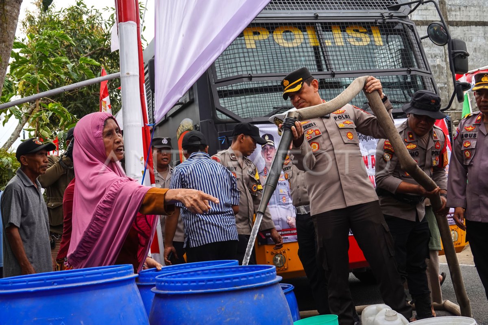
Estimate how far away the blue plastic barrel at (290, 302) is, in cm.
278.1
